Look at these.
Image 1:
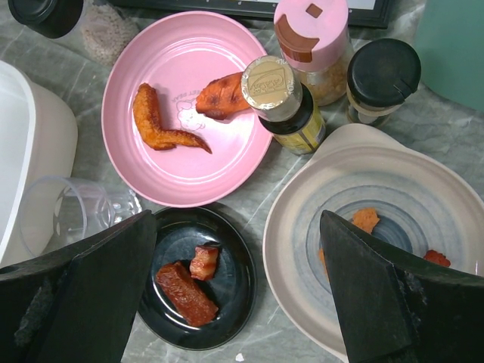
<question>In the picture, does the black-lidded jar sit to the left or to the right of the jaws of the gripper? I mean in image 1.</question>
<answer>right</answer>
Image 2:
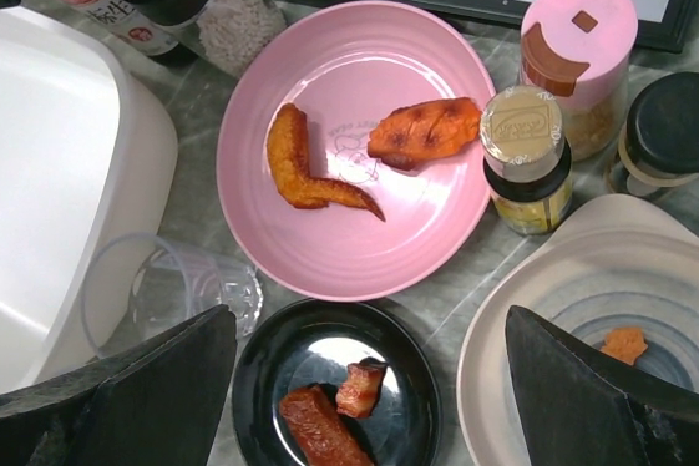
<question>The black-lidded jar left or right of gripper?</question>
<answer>right</answer>
